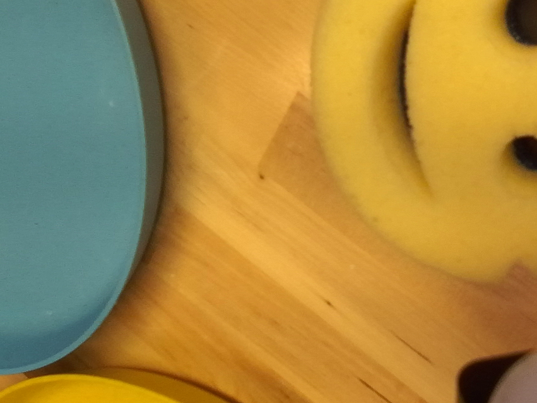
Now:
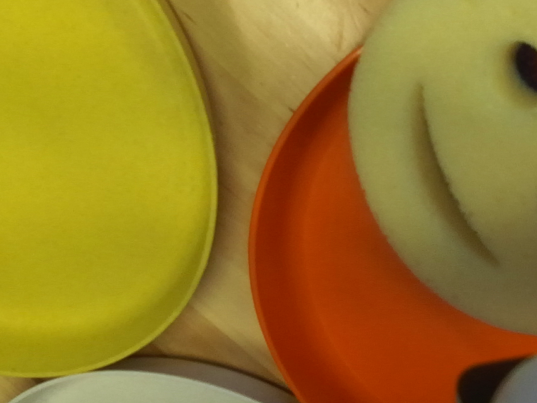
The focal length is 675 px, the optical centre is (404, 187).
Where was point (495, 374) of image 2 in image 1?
on the gripper
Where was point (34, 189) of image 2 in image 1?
out of view
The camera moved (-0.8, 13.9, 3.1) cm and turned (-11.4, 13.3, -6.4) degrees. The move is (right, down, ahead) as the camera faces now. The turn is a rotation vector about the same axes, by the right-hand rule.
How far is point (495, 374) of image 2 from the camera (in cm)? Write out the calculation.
Match in image 1: it moves with the camera, so can't triangulate
Depth ≈ 10.1 cm
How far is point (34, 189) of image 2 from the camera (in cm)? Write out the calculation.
Match in image 1: out of view, so can't triangulate
Depth ≈ 29.9 cm
